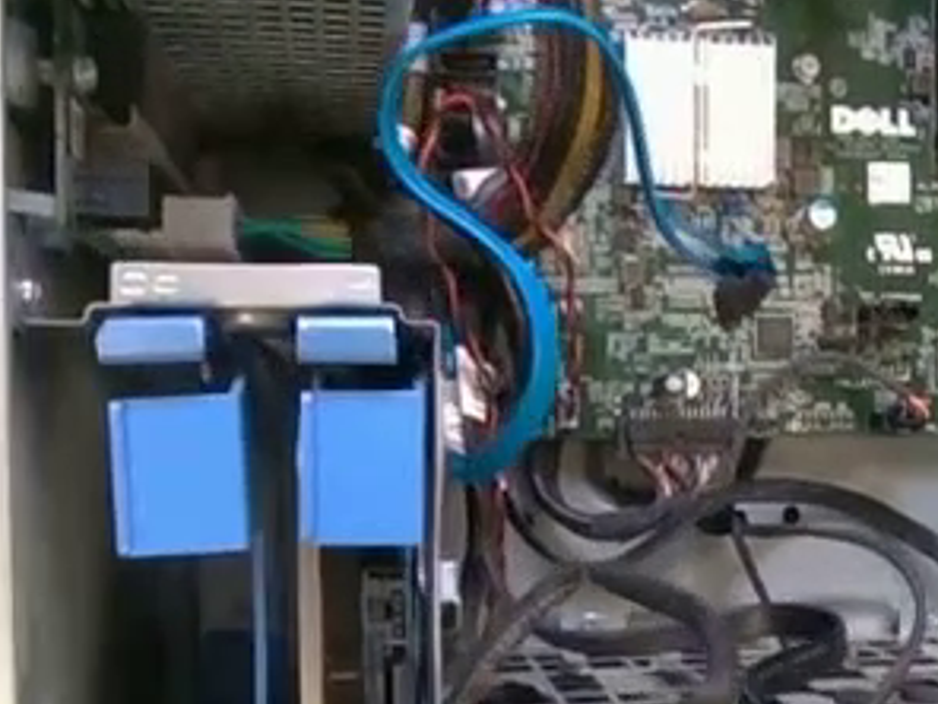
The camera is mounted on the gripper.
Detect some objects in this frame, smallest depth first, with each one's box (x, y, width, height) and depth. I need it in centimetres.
1. white heatsink: [624, 32, 152, 158]; 35.2 cm
2. black cable: [517, 441, 193, 104]; 35.7 cm
3. black cable: [742, 352, 174, 73]; 36.7 cm

